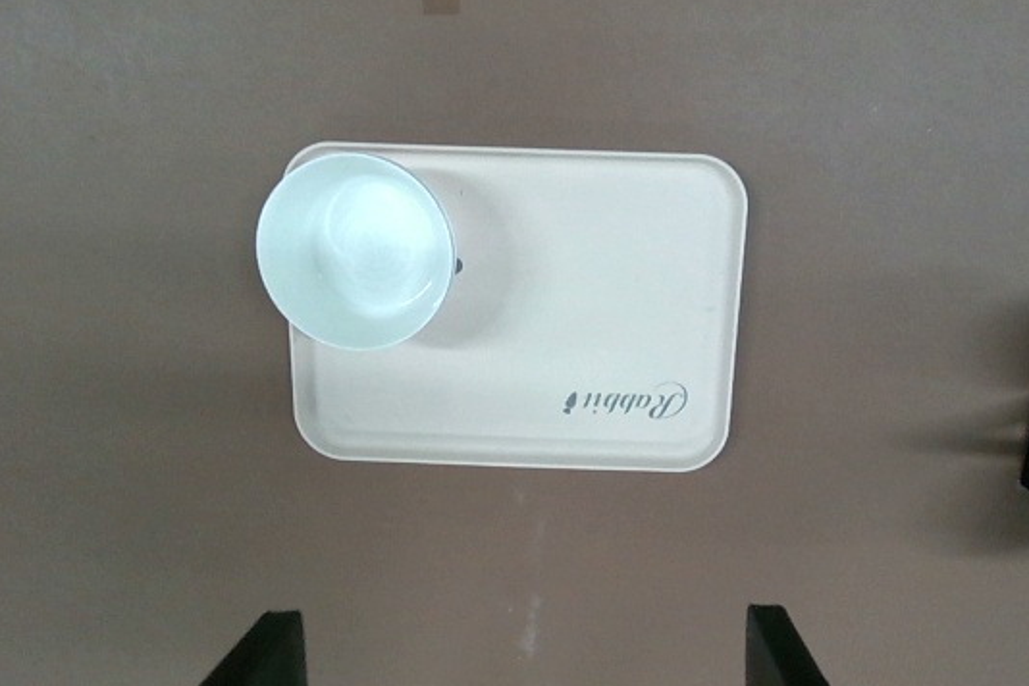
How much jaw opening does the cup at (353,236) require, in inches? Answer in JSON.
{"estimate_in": 4.6}

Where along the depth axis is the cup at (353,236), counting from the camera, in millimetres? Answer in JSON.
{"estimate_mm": 489}

